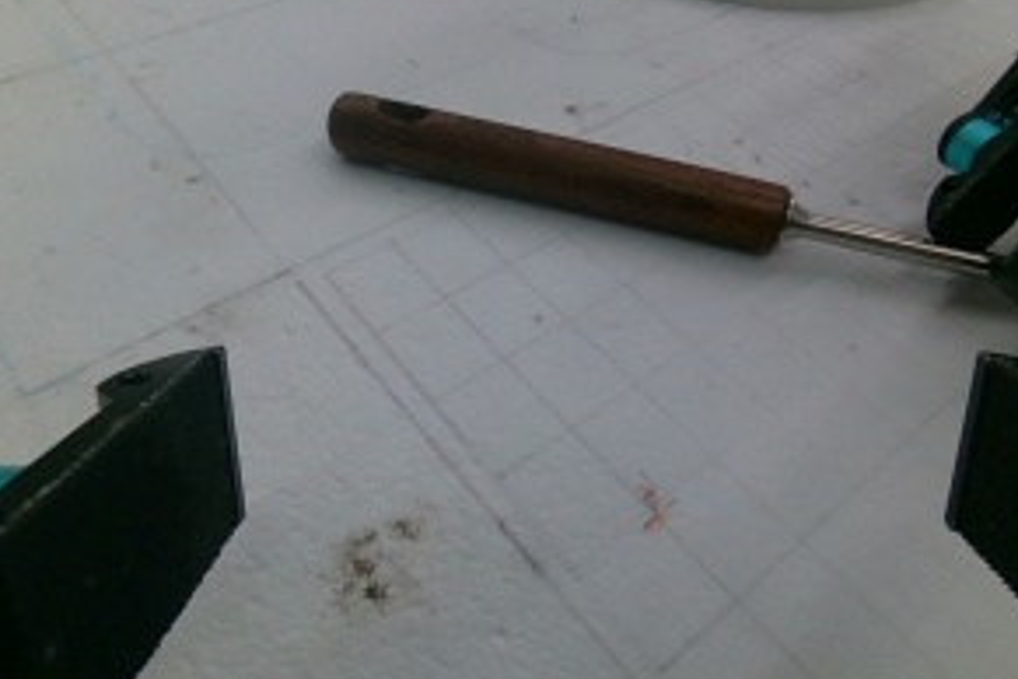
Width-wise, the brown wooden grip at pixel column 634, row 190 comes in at 1.8 cm.
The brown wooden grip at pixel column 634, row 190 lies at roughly 19.9 cm from the camera.
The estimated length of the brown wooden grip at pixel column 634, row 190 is 12.5 cm.
